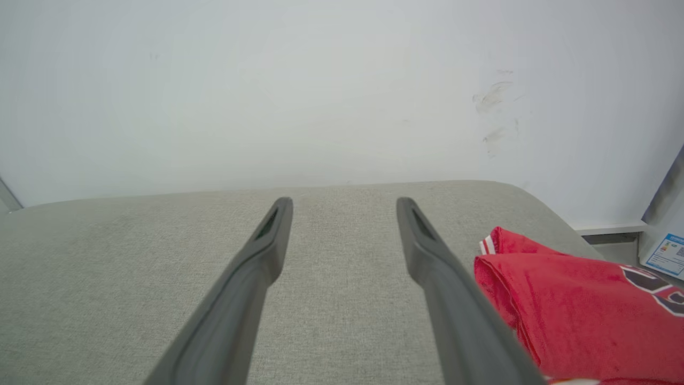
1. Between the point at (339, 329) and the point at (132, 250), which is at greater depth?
The point at (132, 250) lies farther out.
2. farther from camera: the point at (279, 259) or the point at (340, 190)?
The point at (340, 190) is deeper.
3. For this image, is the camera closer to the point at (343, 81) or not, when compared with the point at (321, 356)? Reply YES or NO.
NO.
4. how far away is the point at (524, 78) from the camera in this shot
Approximately 55.4 cm.
